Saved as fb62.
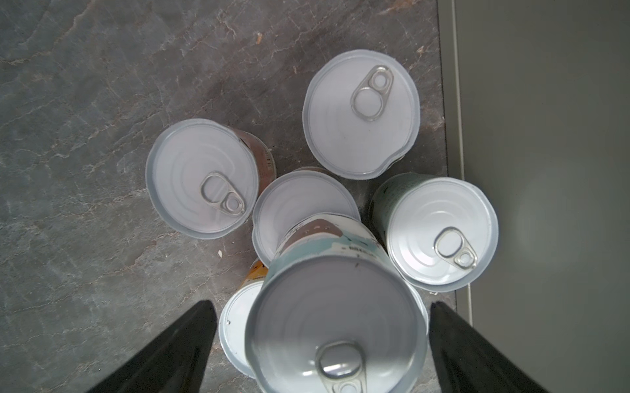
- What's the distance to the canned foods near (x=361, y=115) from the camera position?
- roughly 5.6 in
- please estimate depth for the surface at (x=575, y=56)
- roughly 3.9 in
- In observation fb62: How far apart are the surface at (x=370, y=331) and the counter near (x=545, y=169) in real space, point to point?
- roughly 4.9 in
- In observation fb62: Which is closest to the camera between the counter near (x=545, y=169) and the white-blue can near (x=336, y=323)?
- the white-blue can
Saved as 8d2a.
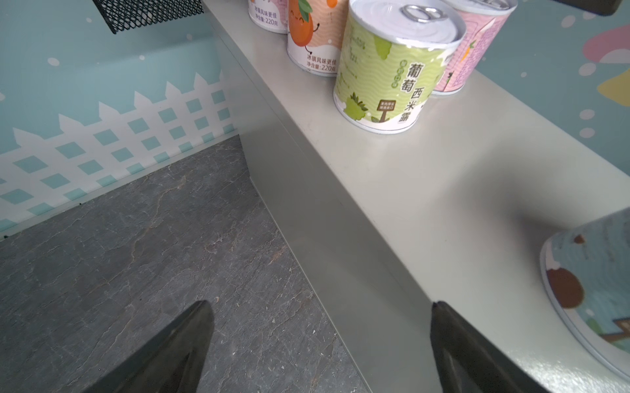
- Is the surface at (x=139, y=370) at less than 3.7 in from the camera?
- yes
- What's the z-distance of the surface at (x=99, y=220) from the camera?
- roughly 18.1 in
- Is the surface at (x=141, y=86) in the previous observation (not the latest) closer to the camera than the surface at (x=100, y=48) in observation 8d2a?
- yes
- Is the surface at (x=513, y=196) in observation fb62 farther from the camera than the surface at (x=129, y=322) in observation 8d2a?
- no
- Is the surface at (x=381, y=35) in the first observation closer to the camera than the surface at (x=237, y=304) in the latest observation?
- yes
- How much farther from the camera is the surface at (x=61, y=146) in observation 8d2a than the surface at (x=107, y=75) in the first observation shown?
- 8.7 in
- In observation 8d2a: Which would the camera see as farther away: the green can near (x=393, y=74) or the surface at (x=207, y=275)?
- the surface at (x=207, y=275)
